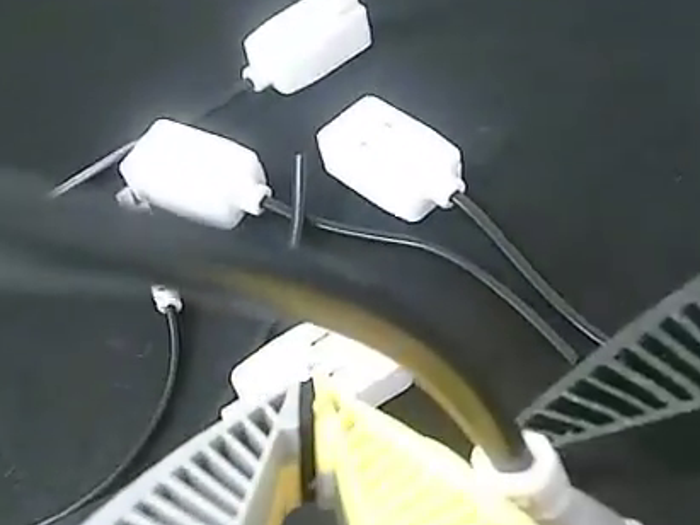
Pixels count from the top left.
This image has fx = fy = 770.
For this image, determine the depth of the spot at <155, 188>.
Roughly 29.2cm.
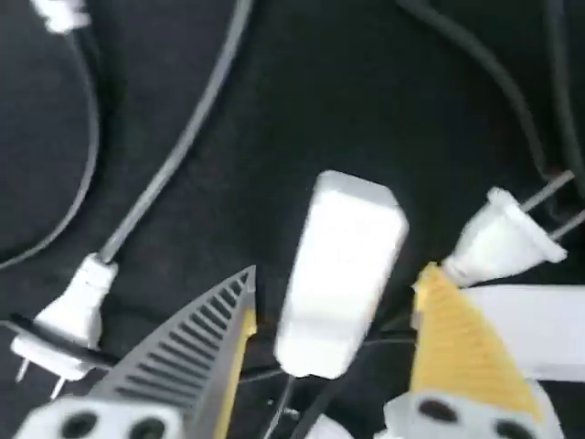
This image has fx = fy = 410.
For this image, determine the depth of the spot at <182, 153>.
Roughly 11.3cm.
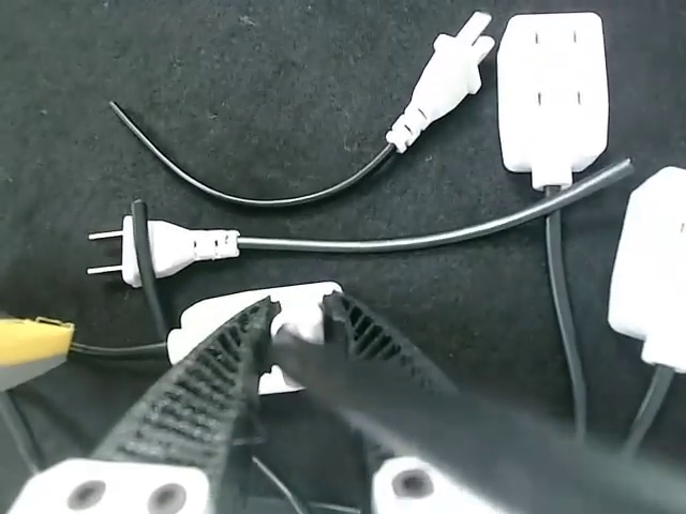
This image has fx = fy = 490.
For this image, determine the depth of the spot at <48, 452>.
Roughly 16.7cm.
